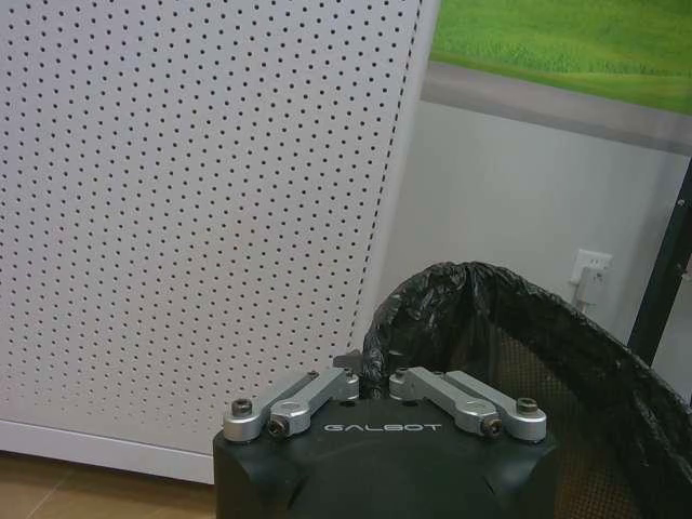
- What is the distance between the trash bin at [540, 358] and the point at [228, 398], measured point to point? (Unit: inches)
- 14.8 inches
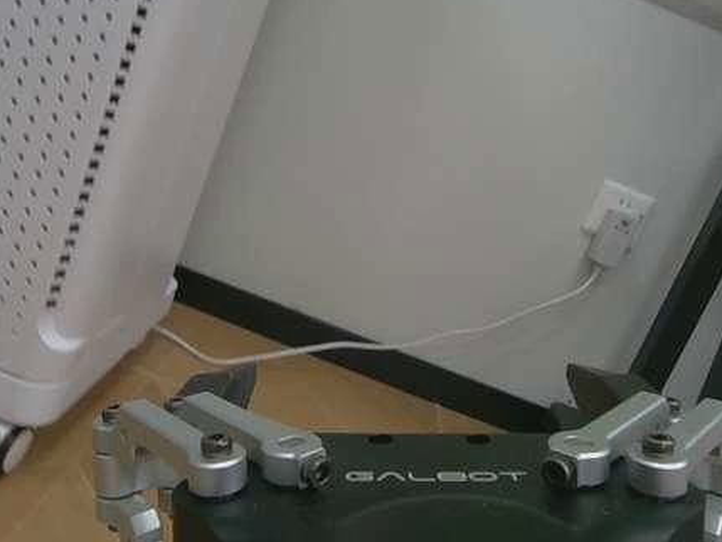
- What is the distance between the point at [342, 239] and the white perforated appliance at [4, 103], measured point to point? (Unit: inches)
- 22.6 inches
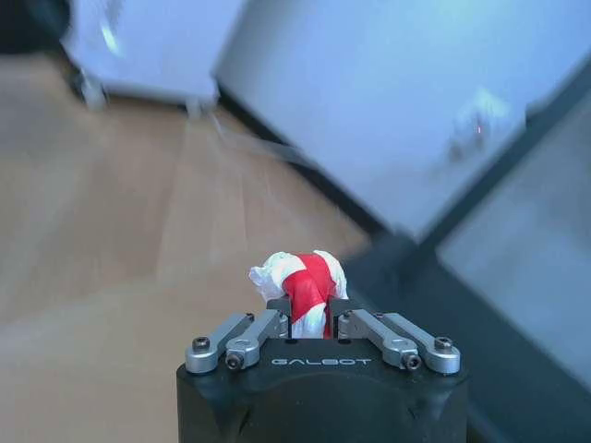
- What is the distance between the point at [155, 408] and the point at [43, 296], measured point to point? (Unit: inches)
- 6.4 inches
